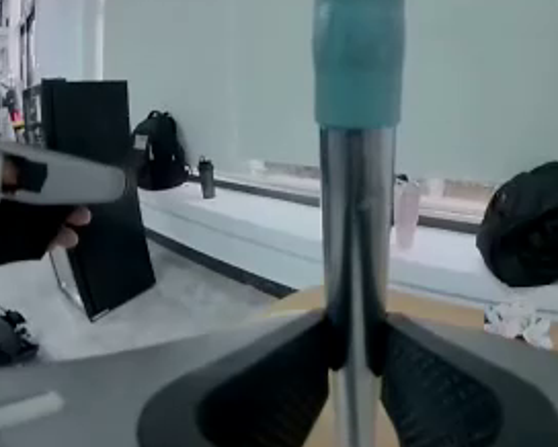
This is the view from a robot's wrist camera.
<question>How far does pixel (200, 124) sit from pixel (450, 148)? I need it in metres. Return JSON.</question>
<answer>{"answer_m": 1.42}</answer>
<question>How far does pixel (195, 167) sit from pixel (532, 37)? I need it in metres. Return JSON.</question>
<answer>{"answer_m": 1.90}</answer>
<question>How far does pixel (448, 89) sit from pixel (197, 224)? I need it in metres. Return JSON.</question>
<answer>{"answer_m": 1.43}</answer>
